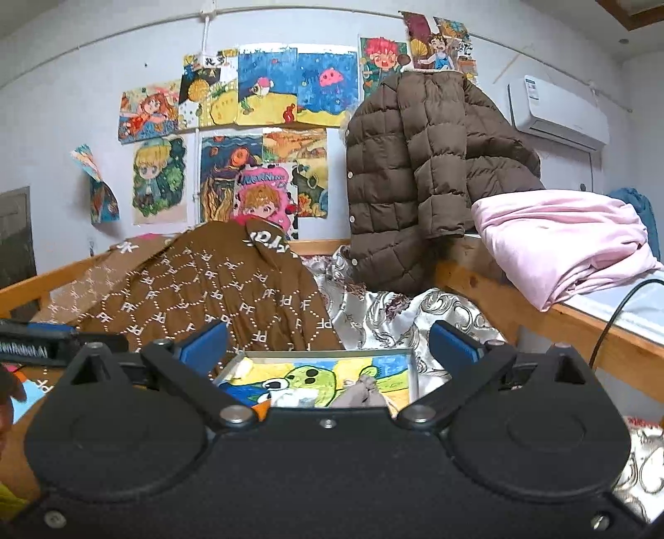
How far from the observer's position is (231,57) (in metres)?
1.075

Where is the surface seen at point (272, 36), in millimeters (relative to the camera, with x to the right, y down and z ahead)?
(-305, -1089, 1094)

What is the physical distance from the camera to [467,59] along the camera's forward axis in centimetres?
129.2

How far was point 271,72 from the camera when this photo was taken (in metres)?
1.127

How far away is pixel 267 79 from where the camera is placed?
1.130 m

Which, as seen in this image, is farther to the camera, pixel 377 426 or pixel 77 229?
pixel 77 229

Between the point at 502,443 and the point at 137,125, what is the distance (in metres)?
1.524

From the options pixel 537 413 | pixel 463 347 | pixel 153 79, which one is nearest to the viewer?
pixel 537 413

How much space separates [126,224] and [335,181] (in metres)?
0.940

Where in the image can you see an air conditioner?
[560, 112]

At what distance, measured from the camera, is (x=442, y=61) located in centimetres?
126.7

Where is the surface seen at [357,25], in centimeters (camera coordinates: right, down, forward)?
(9.2, -121.4, 115.6)

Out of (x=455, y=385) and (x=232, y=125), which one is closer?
(x=455, y=385)

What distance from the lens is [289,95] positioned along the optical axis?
116.4 centimetres

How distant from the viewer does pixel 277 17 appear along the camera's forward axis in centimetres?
107.7

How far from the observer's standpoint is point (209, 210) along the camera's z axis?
1179 millimetres

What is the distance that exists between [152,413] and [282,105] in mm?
1356

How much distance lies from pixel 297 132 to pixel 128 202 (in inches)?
31.39
